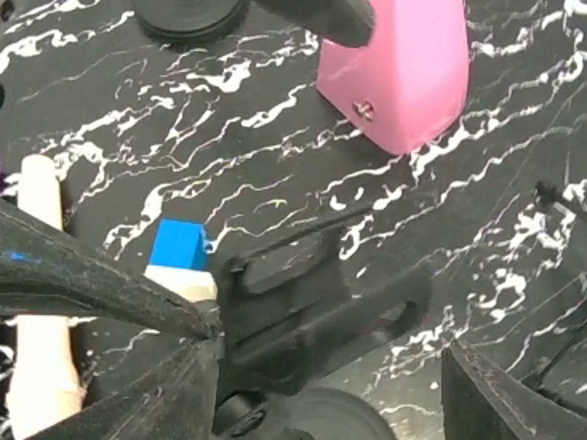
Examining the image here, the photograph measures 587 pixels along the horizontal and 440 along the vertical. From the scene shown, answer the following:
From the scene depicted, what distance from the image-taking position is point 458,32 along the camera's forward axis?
46.6cm

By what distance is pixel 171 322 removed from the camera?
0.445 ft

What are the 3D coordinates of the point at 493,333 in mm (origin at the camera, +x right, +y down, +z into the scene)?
(149, 84, 453)

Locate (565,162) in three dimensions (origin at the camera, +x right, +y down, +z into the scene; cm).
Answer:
(22.6, -4.8, 51.3)

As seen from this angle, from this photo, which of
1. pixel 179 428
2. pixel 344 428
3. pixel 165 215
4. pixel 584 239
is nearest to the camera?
pixel 179 428

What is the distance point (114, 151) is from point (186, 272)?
6.09 inches

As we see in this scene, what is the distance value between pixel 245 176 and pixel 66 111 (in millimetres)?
180

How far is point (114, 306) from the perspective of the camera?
12.9cm

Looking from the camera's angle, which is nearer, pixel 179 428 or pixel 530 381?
pixel 179 428

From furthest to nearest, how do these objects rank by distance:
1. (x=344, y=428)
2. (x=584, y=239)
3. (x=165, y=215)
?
(x=165, y=215), (x=584, y=239), (x=344, y=428)

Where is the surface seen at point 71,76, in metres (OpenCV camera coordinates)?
(-0.203, -0.131, 0.599)

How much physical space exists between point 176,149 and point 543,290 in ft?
1.060

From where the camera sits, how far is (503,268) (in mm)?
476

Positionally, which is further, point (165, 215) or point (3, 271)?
point (165, 215)

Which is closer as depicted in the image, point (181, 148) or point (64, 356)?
point (64, 356)

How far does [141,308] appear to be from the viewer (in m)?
0.131

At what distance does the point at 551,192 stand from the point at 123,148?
0.360 meters

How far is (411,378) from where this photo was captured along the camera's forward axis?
0.444 metres

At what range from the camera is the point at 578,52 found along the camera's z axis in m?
0.562

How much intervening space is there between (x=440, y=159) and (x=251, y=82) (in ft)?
0.600

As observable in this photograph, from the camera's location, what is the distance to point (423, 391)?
17.29 inches

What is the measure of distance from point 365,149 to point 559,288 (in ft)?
0.634

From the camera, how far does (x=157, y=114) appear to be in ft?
1.872
